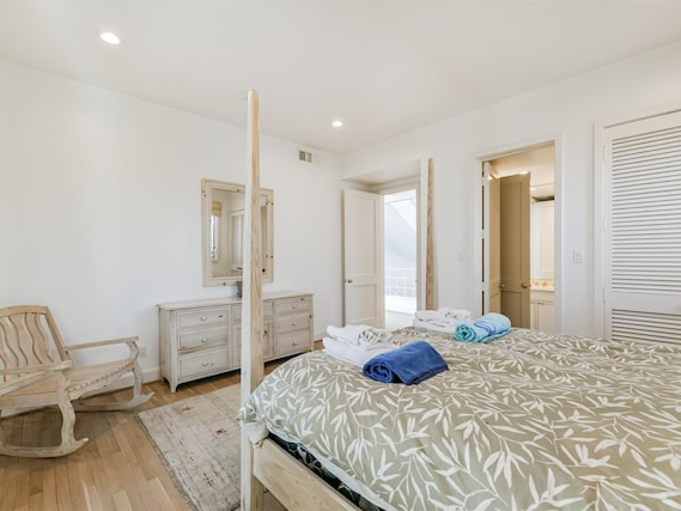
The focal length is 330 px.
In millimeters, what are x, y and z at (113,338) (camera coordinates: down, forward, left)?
(725, 2791, 1997)

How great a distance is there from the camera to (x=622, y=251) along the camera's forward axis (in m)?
2.49

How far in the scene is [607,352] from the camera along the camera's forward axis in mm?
1621

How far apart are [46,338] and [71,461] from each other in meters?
1.02

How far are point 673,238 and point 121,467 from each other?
12.5ft

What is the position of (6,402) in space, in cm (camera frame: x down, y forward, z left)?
(87, 187, 199)

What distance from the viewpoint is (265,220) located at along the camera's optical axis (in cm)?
388

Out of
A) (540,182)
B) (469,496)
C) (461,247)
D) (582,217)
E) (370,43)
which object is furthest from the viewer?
(540,182)

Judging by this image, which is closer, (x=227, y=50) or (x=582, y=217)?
(x=227, y=50)

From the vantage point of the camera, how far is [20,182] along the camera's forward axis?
7.83ft

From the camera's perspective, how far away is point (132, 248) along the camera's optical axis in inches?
114

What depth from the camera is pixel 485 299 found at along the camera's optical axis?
10.7 ft

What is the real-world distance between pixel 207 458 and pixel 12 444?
1296 mm

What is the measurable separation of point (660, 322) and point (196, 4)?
3.66m

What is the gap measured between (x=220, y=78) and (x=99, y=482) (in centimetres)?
280

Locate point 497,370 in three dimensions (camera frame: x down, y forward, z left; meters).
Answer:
(0.49, 1.41, -0.67)

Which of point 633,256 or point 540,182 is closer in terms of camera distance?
point 633,256

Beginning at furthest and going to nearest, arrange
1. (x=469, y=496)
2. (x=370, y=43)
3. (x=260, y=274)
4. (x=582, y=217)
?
(x=582, y=217) → (x=370, y=43) → (x=260, y=274) → (x=469, y=496)

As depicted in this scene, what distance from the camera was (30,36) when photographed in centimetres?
206

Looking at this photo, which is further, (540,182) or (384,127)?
(540,182)

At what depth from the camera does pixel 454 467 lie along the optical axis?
0.86m

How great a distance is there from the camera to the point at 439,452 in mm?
897

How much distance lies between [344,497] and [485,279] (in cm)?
269
